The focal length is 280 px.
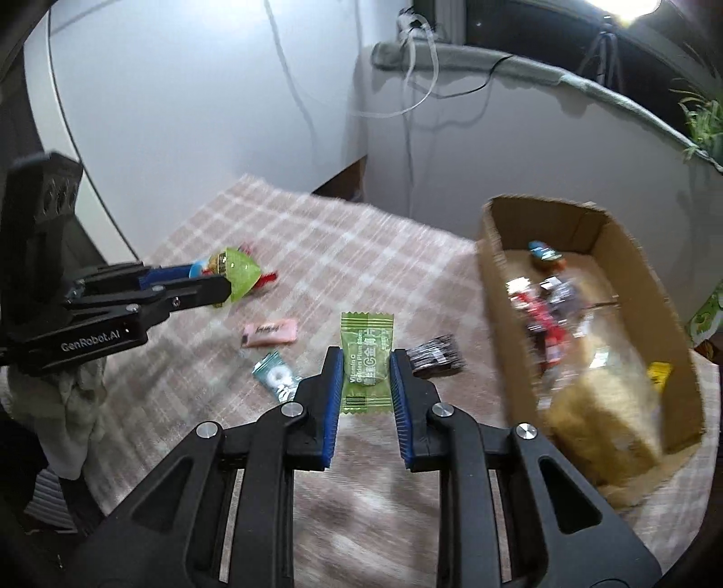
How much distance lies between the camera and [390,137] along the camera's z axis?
0.638 m

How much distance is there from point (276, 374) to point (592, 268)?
32.8 cm

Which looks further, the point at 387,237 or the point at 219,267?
the point at 387,237

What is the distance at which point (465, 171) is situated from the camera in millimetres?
588

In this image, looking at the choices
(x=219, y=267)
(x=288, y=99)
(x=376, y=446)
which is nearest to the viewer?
(x=376, y=446)

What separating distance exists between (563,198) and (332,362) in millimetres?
624

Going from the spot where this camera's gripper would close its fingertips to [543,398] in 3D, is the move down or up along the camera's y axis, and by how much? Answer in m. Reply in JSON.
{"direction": "down", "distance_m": 0.019}

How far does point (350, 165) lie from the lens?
67.3cm

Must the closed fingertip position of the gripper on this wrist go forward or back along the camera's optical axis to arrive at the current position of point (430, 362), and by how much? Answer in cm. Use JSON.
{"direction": "forward", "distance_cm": 5.3}

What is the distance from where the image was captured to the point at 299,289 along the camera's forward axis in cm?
24.6

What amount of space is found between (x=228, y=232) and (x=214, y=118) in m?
0.197

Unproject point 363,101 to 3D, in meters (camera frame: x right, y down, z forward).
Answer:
(0.000, -0.463, 0.593)

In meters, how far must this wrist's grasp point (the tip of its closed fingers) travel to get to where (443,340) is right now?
0.089

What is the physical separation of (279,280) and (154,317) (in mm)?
144

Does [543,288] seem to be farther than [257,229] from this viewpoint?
No

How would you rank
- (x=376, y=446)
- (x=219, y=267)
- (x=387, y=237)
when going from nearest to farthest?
1. (x=376, y=446)
2. (x=219, y=267)
3. (x=387, y=237)

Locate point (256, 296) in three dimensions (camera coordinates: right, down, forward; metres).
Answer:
(-0.098, 0.010, 0.245)

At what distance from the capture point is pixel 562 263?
0.212 metres

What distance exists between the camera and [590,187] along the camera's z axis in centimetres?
41.7

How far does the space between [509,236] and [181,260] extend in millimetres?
369

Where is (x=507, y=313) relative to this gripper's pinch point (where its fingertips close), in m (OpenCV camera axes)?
(0.093, -0.018, 0.034)

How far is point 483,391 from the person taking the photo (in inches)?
6.84

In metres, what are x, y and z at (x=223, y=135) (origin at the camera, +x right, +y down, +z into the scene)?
(-0.219, -0.235, 0.352)

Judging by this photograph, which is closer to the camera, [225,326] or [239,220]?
[225,326]

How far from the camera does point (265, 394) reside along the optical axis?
0.603ft

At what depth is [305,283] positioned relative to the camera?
0.819 feet

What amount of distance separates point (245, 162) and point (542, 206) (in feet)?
1.453
